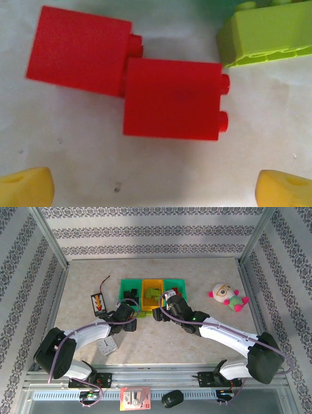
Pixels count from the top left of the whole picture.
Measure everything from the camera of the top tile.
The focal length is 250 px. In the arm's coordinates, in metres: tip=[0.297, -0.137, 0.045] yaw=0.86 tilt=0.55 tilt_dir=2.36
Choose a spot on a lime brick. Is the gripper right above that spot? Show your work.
Lime brick: pixel (291, 31)
Going straight down, the gripper lands at: (151, 164)
Gap right in the picture ≈ 0.056 m
Gap up in the picture ≈ 0.060 m
Picture right, in the arm's axes = (cos(yaw), sin(yaw)) = (cos(0.86), sin(0.86)) = (0.652, 0.758)
Picture up, in the arm's axes = (-sin(yaw), cos(yaw)) = (-0.758, 0.652)
Move = gap right × picture right + gap up × picture up = 0.056 × (0.652, 0.758) + 0.060 × (-0.758, 0.652) = (-0.009, 0.082) m
New position = tip + move = (0.297, -0.137) + (-0.009, 0.082) = (0.288, -0.055) m
Distance to move = √((-0.009)² + 0.082²) = 0.082 m
Lined up (within 0.02 m)? 0.082 ≥ 0.02, so no
